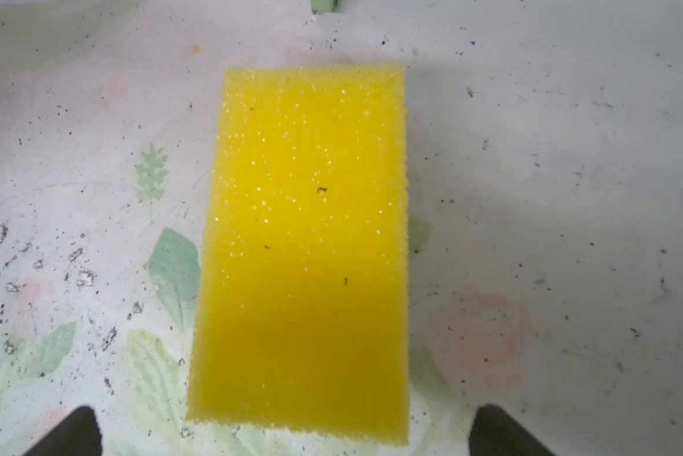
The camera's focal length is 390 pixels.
Tell me how much farther the gripper must advance to line up with the plain yellow sponge at 305,228. Use cm.
Answer:
Something like 5.0 cm.
I want to point straight at the plain yellow sponge at 305,228. In my camera view, up or down?
Answer:
Up, in the image.
What side-to-side motion aligns the claw with the plain yellow sponge at 305,228? Use cm.
Answer:
Roughly 0.8 cm right for the plain yellow sponge at 305,228.
